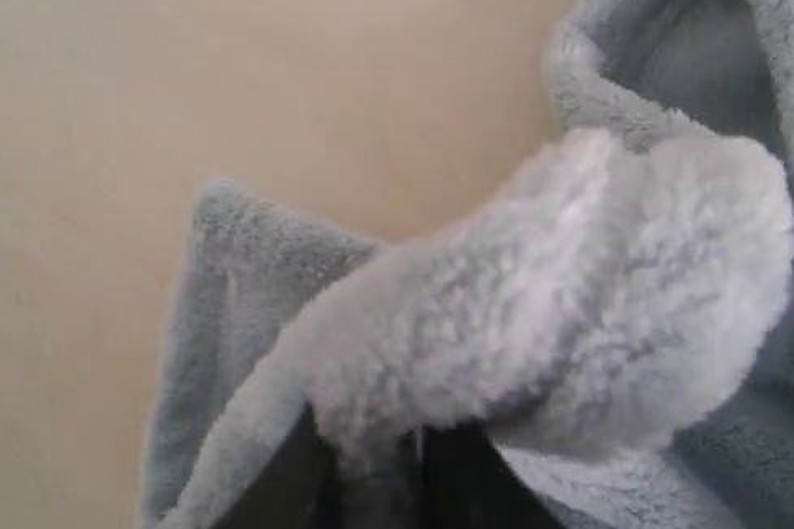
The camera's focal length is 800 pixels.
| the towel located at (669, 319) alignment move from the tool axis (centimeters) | 3.6 right, 2.7 up |
